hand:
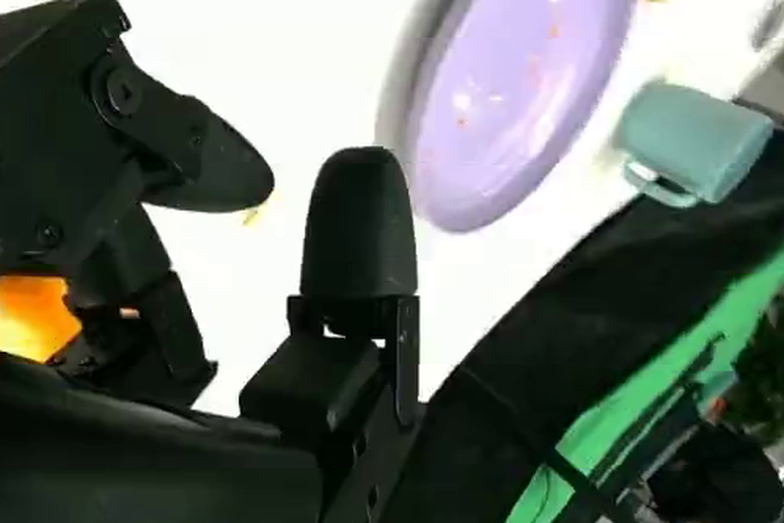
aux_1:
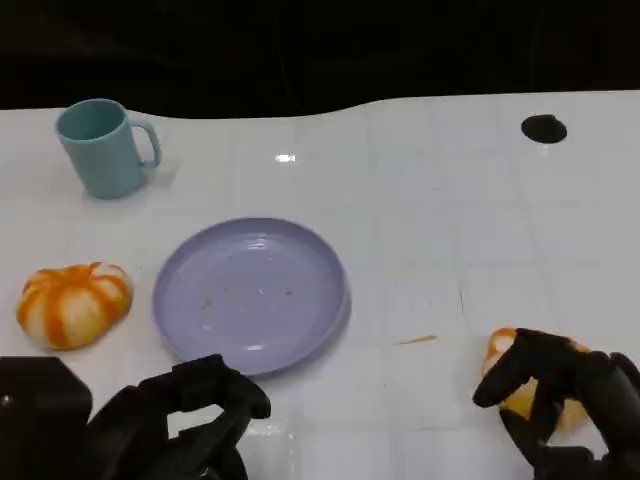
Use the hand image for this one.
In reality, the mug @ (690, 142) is 120 mm wide.
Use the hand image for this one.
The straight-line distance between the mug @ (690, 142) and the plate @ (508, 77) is 226 mm.
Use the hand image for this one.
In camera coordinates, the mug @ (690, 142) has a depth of 504 mm.
